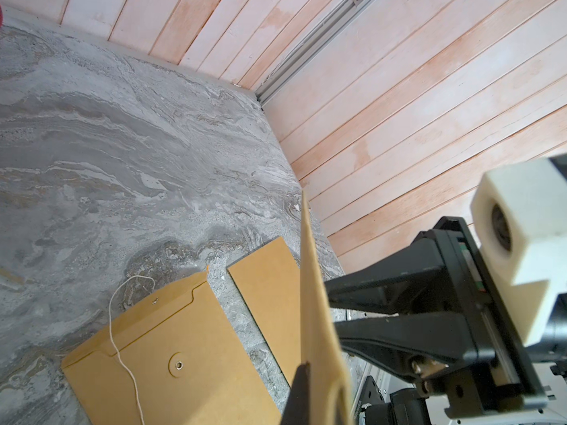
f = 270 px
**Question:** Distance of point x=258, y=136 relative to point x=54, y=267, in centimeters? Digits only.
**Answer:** 48.6

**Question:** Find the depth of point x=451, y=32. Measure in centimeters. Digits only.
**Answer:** 59.1

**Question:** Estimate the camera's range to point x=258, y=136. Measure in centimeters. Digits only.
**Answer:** 68.4

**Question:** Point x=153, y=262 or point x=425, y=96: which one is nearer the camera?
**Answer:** point x=153, y=262

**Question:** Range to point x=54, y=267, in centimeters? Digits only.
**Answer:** 28.2

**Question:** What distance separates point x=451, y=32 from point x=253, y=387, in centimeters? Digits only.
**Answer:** 77.6

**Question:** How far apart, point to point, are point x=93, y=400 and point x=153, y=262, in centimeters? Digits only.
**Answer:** 13.8

